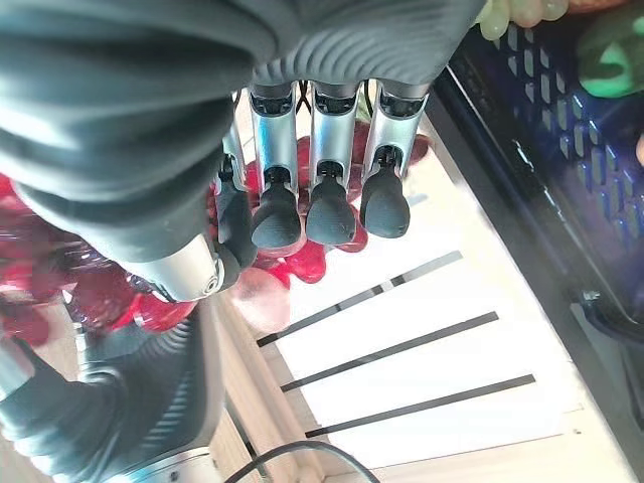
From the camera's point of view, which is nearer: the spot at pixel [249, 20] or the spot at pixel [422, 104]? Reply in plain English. The spot at pixel [249, 20] and the spot at pixel [422, 104] differ in depth, and the closer of them is the spot at pixel [249, 20].
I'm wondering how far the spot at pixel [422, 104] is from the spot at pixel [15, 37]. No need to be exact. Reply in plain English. The distance separating the spot at pixel [15, 37] and the spot at pixel [422, 104] is roughly 4 inches.
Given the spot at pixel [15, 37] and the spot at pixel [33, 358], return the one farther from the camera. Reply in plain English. Ranking the spot at pixel [15, 37] and the spot at pixel [33, 358] by depth, the farther comes out as the spot at pixel [33, 358].
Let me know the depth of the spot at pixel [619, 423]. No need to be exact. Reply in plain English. The z-distance from the camera to the spot at pixel [619, 423] is 9 inches.
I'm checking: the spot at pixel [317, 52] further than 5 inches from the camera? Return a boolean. false
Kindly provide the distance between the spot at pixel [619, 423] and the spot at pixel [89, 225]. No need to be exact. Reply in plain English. The spot at pixel [619, 423] and the spot at pixel [89, 225] are 14 inches apart.
